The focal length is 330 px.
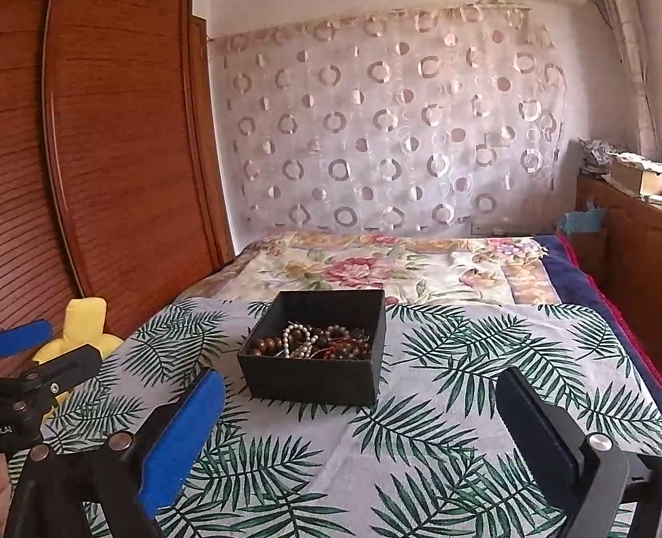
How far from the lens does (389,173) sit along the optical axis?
2.05m

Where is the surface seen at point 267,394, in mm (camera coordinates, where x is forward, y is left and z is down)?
(308, 64, 122)

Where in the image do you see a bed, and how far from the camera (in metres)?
(628, 390), 0.212 metres

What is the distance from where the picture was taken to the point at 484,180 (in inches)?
74.33

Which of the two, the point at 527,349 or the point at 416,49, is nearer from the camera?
the point at 527,349

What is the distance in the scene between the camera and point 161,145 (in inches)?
43.30

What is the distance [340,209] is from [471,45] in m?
1.40

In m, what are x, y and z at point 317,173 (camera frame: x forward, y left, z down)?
(2.168, 0.095, -0.635)

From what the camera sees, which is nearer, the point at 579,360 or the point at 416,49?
the point at 579,360

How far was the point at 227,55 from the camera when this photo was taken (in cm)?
196.0

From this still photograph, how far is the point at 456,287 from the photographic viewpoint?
1.04 m

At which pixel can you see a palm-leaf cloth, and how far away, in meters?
[416, 466], 0.218 meters

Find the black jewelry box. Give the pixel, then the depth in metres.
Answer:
[316, 382], 0.284 metres

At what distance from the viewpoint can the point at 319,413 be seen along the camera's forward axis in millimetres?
287

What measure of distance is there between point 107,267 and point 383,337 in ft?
3.09

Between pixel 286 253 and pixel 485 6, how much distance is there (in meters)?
1.92

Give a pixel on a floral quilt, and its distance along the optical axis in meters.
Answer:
[389, 265], 1.266 meters

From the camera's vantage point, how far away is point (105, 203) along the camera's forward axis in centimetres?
87.1

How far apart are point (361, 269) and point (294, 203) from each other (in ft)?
3.86

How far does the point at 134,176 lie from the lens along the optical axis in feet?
3.24

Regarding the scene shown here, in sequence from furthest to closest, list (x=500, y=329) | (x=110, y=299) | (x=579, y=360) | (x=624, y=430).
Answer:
(x=110, y=299) > (x=500, y=329) > (x=579, y=360) > (x=624, y=430)
